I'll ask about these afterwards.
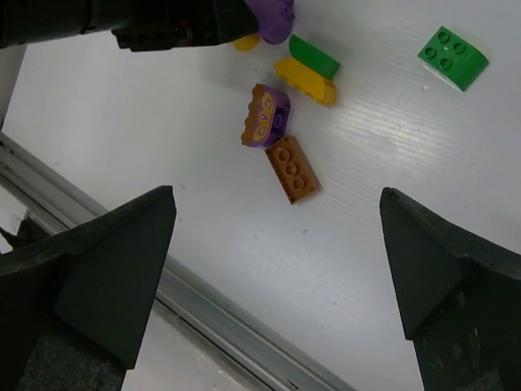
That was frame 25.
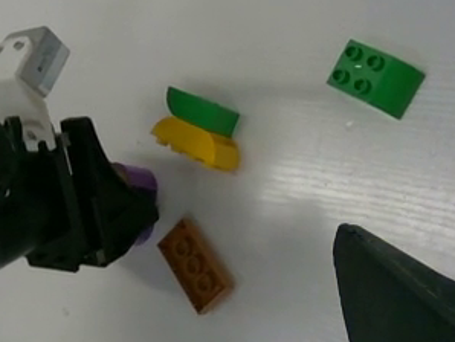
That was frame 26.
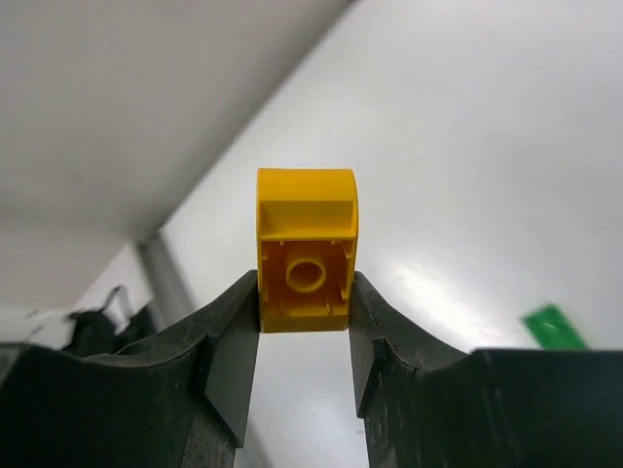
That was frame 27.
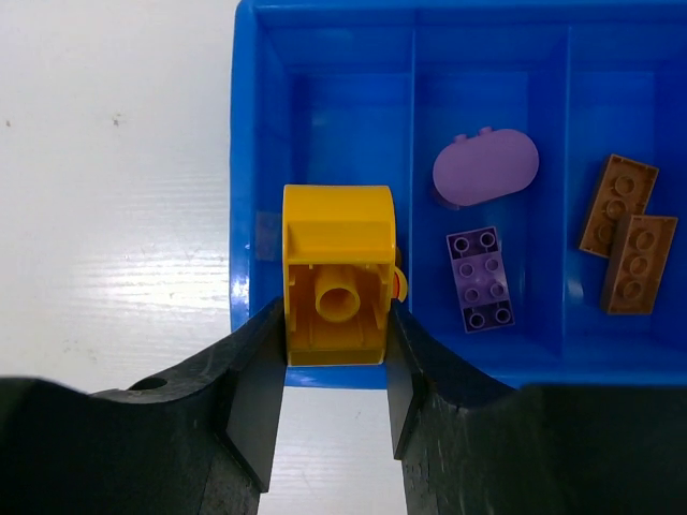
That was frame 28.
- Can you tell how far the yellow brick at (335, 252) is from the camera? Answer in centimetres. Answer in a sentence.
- In camera coordinates, the yellow brick at (335, 252) has a depth of 12.1 cm.
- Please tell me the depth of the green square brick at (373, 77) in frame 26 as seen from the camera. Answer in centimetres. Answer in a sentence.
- The distance between the camera and the green square brick at (373, 77) in frame 26 comes out to 36.2 cm.
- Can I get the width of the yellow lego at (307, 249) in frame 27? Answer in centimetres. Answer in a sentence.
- The width across the yellow lego at (307, 249) in frame 27 works out to 3.2 cm.
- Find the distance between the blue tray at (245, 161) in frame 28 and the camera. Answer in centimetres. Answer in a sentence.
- From the lens, the blue tray at (245, 161) in frame 28 is about 21.3 cm away.
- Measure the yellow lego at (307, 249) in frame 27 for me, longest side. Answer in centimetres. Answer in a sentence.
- The real-world length of the yellow lego at (307, 249) in frame 27 comes to approximately 5.7 cm.
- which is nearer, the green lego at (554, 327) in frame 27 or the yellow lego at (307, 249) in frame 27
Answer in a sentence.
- In the depth comparison of the green lego at (554, 327) in frame 27 and the yellow lego at (307, 249) in frame 27, the closer one is the yellow lego.
